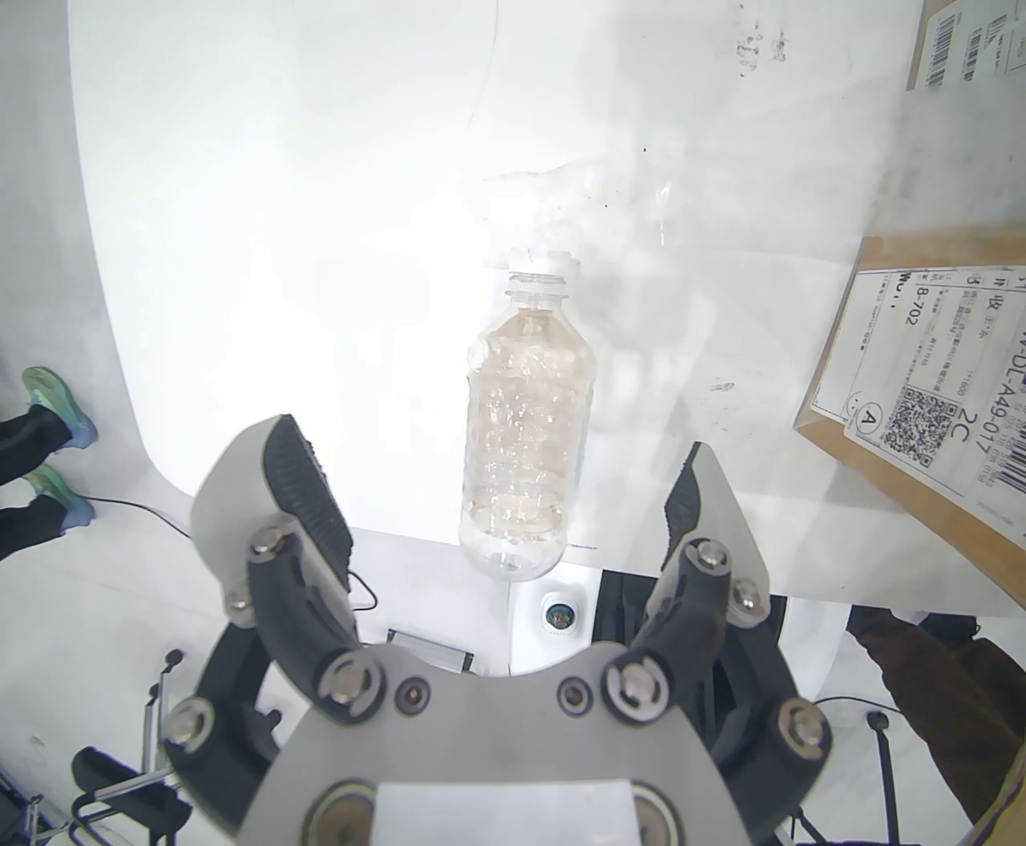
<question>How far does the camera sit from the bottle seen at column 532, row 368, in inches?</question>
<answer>About 7.1 in.</answer>
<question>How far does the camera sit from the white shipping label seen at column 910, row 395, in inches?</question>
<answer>About 6.1 in.</answer>
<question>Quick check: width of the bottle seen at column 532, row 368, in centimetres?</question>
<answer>About 6.2 cm.</answer>
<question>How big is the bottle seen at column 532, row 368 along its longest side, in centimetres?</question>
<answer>About 17.2 cm.</answer>
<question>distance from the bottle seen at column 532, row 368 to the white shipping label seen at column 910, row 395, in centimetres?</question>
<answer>About 16.6 cm.</answer>
